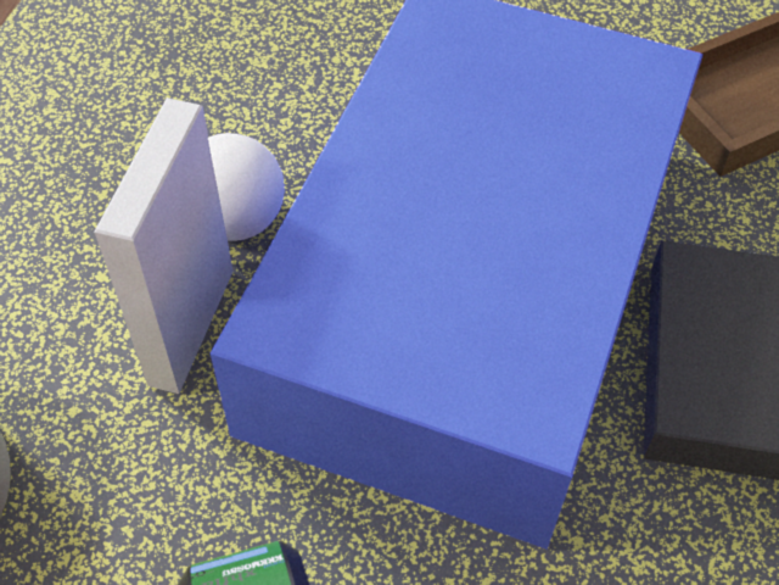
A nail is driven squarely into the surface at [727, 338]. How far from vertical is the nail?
roughly 0°

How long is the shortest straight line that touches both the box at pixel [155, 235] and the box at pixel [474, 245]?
roughly 1.0in

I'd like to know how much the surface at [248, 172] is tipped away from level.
roughly 35°

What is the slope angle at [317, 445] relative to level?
roughly 90°

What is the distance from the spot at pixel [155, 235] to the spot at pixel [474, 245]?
roughly 4.2in

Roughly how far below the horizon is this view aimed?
roughly 55°

